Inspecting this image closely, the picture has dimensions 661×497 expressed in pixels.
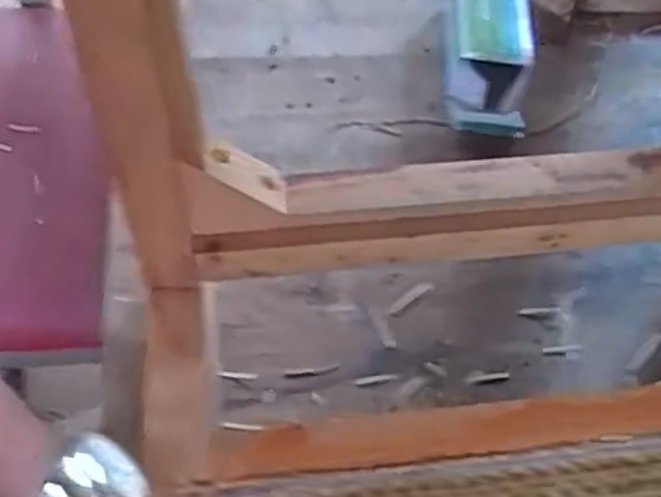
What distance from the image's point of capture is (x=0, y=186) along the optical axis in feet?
3.180

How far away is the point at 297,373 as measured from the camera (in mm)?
647

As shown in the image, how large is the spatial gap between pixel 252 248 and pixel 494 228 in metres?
0.153

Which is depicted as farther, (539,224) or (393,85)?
(393,85)

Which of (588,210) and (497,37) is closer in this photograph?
(588,210)

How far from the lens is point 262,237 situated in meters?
0.518

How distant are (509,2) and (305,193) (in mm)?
368

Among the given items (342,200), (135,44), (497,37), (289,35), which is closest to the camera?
(135,44)

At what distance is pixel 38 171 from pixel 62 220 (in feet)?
0.249

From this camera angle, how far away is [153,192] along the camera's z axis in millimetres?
456

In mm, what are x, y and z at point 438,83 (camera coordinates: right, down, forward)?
(102, -156, 788)

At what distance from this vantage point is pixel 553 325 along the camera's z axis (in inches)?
26.61

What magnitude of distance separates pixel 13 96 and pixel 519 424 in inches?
31.13

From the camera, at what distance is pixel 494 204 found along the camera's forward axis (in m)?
0.530

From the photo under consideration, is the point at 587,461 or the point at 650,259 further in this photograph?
the point at 650,259

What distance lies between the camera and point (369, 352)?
2.169 feet

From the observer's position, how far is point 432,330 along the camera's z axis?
0.670 m

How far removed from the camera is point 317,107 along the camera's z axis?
2.535 ft

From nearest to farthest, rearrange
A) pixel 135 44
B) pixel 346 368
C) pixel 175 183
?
pixel 135 44, pixel 175 183, pixel 346 368

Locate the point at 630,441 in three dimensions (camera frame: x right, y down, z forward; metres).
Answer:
(0.175, 0.112, 0.493)

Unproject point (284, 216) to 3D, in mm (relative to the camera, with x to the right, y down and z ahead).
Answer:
(-28, -20, 515)

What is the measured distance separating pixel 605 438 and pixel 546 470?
41mm

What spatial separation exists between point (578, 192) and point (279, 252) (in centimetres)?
19.5
